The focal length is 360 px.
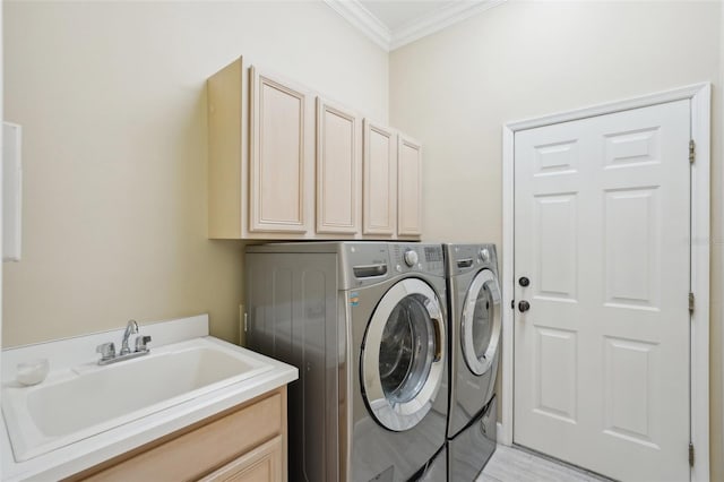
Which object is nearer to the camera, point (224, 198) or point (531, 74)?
point (224, 198)

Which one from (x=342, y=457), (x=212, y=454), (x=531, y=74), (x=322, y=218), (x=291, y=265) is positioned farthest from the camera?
(x=531, y=74)

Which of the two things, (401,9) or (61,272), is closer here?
(61,272)

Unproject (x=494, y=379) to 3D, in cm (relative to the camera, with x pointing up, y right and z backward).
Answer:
(-87, 83, -223)

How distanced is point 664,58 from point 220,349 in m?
2.63

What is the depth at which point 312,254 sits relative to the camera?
4.63 ft

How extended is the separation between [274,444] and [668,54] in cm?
261

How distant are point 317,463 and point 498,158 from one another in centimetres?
204

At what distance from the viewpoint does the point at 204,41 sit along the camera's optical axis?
5.70 feet

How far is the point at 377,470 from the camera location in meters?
1.38

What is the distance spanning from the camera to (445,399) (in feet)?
5.68

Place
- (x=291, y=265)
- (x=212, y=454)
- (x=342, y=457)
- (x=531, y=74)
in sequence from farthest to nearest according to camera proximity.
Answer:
(x=531, y=74)
(x=291, y=265)
(x=342, y=457)
(x=212, y=454)

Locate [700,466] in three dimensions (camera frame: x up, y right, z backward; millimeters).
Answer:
(-1120, 1681, -1771)

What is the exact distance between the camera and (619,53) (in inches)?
78.2

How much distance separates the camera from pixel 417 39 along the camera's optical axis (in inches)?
109

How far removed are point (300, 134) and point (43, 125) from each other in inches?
37.5

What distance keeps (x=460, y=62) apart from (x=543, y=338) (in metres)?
1.96

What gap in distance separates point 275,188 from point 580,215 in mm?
1737

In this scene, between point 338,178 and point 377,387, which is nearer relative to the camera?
point 377,387

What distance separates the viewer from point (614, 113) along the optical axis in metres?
1.99

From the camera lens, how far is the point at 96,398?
50.3 inches

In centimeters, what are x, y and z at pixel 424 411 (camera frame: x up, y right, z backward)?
(-75, 28, -158)

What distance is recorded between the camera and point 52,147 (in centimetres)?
130
